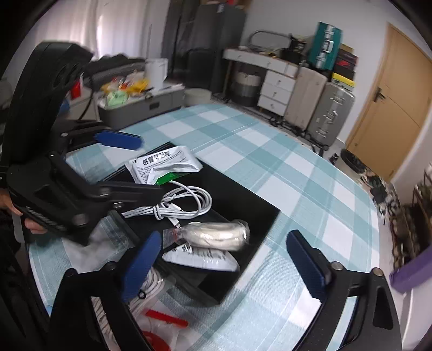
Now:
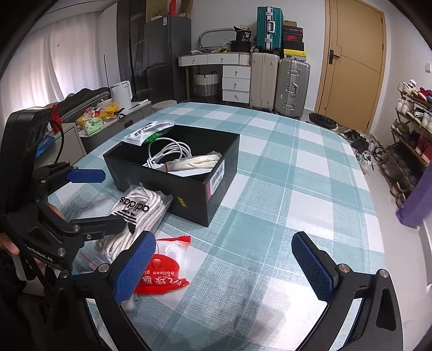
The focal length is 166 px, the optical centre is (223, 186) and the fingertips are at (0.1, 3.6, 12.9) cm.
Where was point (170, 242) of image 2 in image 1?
[164, 323]
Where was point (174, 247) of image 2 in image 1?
[167, 329]
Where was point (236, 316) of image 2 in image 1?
out of view
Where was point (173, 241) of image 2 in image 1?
[168, 323]
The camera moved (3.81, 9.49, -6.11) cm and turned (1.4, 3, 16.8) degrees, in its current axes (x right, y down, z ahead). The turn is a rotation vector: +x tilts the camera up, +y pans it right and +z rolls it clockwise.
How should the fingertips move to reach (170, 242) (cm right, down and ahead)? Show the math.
Same point in image 1: (164, 323)
Lens distortion: too large to triangulate
Depth by eye ~ 17.5 cm
Right of the camera ~ -6.1 cm
Down from the camera ~ 6.4 cm
Offset = (right, down, depth) - fingertips = (-6.1, 6.4, 17.5) - (0.1, 3.6, 12.9) = (-6.2, 2.8, 4.6) cm
Between the fingers? no
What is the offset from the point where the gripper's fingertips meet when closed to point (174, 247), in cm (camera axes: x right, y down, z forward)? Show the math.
Same point in image 1: (167, 329)
Lens distortion: too large to triangulate
Depth by eye ~ 17.0 cm
Right of the camera ~ -5.5 cm
Down from the camera ~ 6.8 cm
Offset = (right, down, depth) - fingertips = (-5.5, 6.8, 17.0) - (0.1, 3.6, 12.9) = (-5.6, 3.2, 4.1) cm
Between the fingers? no
